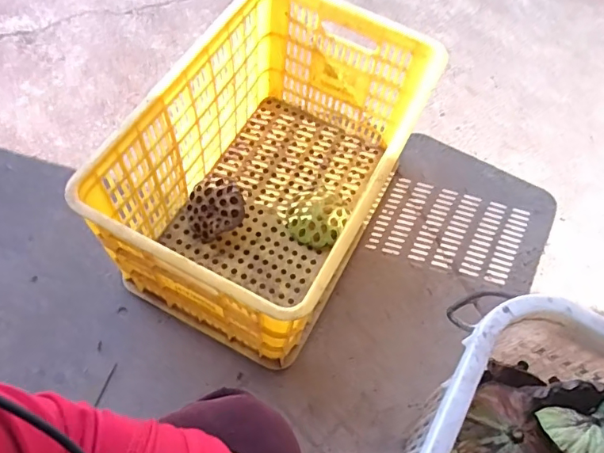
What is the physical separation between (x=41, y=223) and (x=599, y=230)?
3.816ft

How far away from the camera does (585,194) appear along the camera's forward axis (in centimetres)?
111.5

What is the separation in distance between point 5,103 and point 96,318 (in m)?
0.578

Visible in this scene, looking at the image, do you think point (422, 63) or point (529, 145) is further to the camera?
point (529, 145)

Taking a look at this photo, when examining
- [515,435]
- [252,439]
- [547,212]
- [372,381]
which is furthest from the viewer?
[547,212]

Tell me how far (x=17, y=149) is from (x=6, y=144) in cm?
2.9

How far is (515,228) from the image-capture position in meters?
1.051

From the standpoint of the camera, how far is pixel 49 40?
1251mm

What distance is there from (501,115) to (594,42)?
0.428m

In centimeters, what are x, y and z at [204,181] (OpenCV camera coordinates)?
(-19.4, -8.9, 98.6)

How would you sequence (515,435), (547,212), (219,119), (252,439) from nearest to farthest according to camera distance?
(252,439), (515,435), (219,119), (547,212)

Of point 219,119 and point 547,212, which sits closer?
point 219,119

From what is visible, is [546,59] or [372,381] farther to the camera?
[546,59]

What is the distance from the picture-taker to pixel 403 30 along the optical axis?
0.861 meters

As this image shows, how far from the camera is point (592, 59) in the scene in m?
1.330

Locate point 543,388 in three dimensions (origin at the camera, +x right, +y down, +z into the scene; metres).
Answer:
(0.289, 0.194, 0.598)

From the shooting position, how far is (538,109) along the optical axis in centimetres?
121.6

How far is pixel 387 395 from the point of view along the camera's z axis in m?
0.870

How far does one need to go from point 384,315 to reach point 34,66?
982 mm

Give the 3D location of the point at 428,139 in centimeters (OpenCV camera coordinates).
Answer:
(28.9, -19.8, 113.9)

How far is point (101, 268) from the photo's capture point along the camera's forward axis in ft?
3.065

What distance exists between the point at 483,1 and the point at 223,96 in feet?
2.924

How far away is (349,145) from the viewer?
1.106 m
